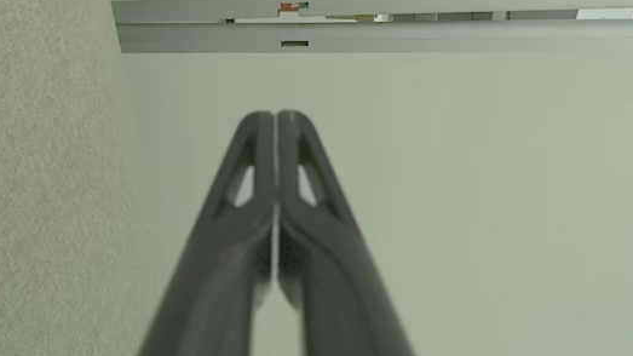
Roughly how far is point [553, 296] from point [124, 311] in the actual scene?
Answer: 76.9 centimetres.
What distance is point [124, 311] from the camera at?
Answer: 43.0 centimetres.
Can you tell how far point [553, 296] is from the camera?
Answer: 99.6 centimetres.
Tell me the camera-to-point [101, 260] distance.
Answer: 38.6 centimetres.
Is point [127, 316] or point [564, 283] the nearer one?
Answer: Point [127, 316].
